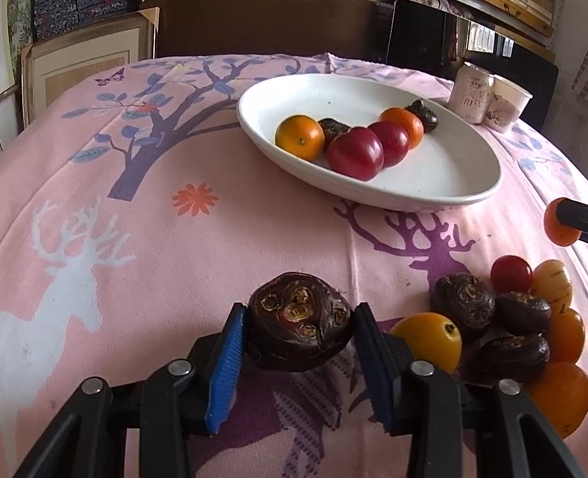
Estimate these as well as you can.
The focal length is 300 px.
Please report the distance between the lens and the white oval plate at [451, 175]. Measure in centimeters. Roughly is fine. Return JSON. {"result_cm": 25}
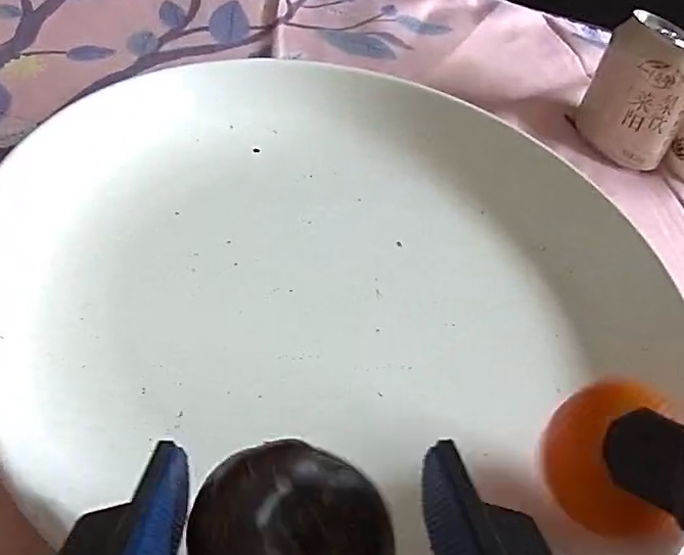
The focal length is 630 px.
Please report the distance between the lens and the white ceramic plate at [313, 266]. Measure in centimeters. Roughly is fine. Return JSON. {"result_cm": 23}
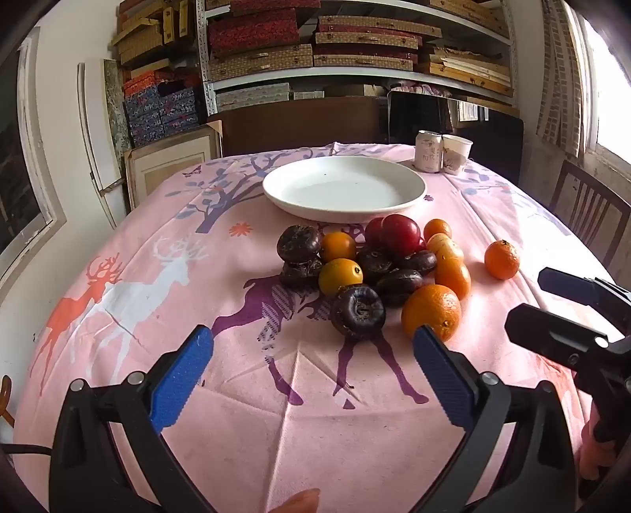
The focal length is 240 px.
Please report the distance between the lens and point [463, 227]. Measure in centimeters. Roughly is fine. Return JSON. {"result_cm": 30}
